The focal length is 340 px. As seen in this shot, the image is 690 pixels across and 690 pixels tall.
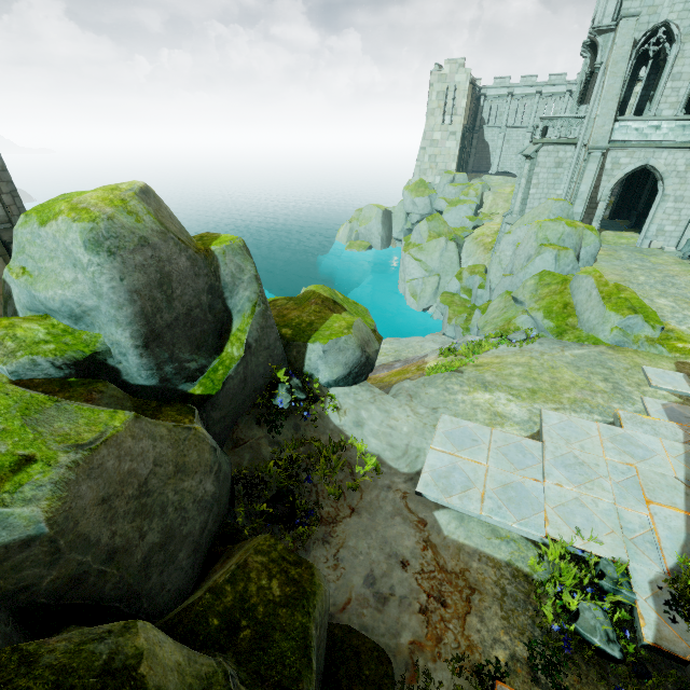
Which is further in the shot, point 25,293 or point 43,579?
point 25,293

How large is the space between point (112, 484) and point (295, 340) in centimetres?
512

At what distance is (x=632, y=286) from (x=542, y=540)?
16.2 metres

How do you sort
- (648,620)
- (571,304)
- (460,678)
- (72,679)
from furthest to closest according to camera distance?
1. (571,304)
2. (648,620)
3. (460,678)
4. (72,679)

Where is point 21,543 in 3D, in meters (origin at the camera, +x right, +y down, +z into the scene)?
(-2.40, 1.47, 2.55)

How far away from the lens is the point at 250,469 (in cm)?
631

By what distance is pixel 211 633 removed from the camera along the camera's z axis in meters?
2.81

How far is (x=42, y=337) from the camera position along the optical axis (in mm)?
4621

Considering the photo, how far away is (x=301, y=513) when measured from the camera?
6066mm

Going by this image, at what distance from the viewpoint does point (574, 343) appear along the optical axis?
38.9 ft

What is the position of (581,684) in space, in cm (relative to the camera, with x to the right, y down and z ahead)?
(295, 422, 430)

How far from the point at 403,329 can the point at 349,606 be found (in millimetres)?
27648

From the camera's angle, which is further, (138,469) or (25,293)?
(25,293)

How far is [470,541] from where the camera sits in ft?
19.1

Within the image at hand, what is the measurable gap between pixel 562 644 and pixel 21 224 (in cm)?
938

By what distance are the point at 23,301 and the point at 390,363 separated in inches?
714

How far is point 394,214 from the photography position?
50.1 metres

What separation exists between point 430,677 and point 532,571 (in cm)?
224

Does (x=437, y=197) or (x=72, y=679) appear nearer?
(x=72, y=679)

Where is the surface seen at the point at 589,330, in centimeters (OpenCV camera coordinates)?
(890, -53, 1258)

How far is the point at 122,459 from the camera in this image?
335 cm

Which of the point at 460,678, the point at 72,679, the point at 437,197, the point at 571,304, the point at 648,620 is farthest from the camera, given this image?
the point at 437,197

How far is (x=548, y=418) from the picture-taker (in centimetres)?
809
